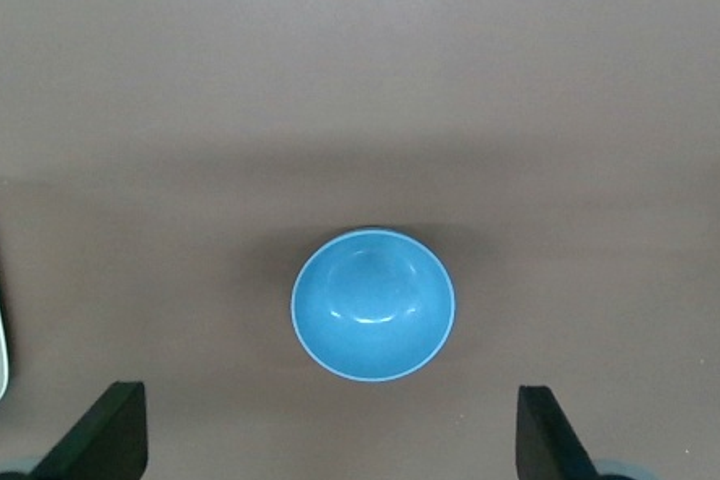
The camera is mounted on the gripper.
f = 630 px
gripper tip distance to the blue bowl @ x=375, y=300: 401 mm.
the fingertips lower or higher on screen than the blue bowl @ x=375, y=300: Lower.
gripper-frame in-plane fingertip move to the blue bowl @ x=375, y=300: Right 10 mm and down 97 mm.
